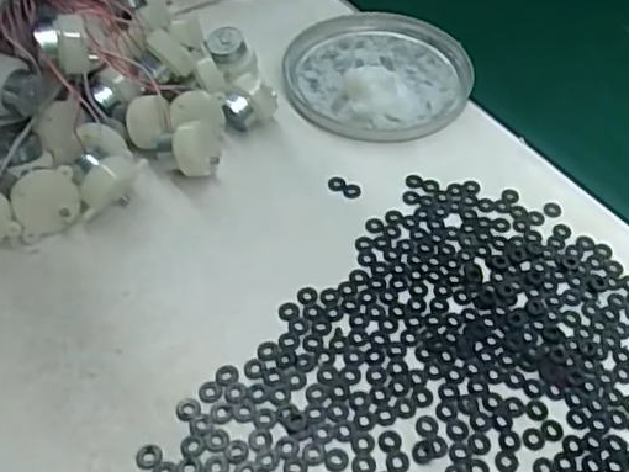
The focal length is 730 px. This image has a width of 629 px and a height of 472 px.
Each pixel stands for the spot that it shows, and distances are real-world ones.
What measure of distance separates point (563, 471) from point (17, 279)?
28.6 cm

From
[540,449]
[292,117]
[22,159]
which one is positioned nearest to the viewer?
[540,449]

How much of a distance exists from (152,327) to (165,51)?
16.7 cm

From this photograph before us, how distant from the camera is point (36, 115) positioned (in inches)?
16.26

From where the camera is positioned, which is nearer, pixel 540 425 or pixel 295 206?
pixel 540 425

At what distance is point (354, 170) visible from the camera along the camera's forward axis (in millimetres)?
441

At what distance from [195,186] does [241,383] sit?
134mm

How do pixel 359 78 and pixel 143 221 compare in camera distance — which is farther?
pixel 359 78

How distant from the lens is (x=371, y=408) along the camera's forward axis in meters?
0.346

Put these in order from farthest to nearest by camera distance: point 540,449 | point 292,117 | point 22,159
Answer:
point 292,117
point 22,159
point 540,449

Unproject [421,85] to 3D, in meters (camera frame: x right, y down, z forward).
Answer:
(0.074, -0.104, 0.496)

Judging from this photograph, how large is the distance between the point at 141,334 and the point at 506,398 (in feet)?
0.596

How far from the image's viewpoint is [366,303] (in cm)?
38.2

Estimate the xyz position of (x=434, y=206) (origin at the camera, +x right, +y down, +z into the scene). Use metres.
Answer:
(0.072, -0.018, 0.427)

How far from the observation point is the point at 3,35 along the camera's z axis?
1.320 feet

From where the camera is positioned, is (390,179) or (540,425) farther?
(390,179)

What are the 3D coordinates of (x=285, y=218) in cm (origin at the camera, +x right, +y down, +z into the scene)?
(-1.6, -1.0, 42.2)

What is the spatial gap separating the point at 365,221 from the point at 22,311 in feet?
0.596

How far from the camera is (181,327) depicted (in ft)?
1.239

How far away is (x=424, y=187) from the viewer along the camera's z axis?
1.430 feet

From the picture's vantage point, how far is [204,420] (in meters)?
0.342

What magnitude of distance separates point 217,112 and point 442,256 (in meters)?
0.163

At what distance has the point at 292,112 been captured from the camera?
476 mm
